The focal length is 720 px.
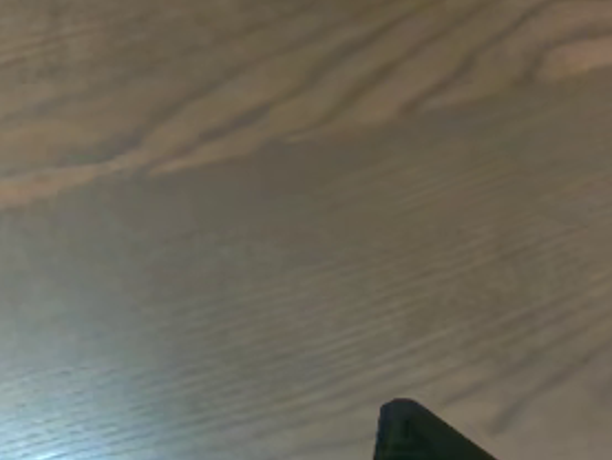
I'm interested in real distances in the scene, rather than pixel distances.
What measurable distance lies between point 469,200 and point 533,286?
2.30 inches

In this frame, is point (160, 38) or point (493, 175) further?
point (493, 175)

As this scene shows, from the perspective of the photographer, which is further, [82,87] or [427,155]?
[427,155]

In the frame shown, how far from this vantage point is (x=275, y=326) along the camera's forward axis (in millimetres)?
395

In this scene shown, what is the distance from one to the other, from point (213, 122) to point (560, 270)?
0.207 meters

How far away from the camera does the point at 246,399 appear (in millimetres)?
391

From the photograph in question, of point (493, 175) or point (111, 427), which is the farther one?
point (493, 175)

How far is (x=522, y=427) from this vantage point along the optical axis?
42.4 cm

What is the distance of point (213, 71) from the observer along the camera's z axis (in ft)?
1.274

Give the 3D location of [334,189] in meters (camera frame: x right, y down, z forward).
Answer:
(0.014, -0.023, 0.403)

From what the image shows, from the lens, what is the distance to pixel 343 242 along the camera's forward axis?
403 mm

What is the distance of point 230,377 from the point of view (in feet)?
1.278

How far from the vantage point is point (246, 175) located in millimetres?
392

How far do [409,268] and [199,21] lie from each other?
0.177 m

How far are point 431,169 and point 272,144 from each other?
0.291 feet

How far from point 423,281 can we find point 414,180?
0.182 ft

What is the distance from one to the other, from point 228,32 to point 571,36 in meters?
0.192

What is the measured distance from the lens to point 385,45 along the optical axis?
0.410 meters

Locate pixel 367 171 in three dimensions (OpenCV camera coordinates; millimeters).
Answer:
(32, -32, 407)

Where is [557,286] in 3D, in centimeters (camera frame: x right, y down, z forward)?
(13.4, 3.0, 42.9)

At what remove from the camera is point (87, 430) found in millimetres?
372
